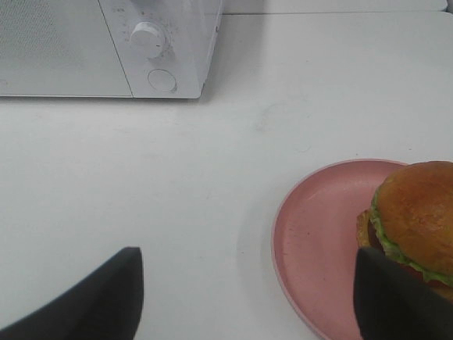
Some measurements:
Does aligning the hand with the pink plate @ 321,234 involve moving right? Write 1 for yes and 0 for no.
1
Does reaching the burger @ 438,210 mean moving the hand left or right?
right
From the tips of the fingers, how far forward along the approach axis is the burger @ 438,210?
~0.150 m
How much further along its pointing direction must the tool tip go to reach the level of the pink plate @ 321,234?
~0.242 m
